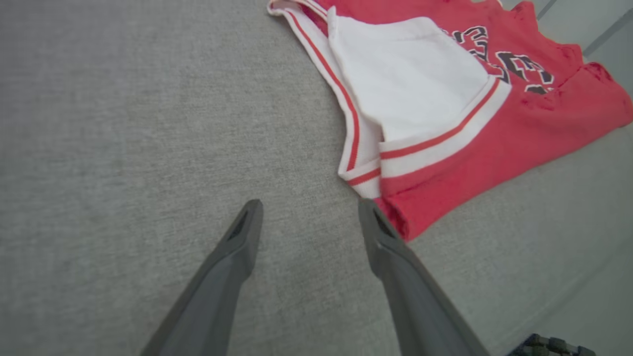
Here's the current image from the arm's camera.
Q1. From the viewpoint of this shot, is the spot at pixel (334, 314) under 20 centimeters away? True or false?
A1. True.

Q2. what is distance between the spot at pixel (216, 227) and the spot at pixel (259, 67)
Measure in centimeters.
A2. 10 centimeters.

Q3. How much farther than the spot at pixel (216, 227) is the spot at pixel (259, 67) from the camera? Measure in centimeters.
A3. 4 centimeters.

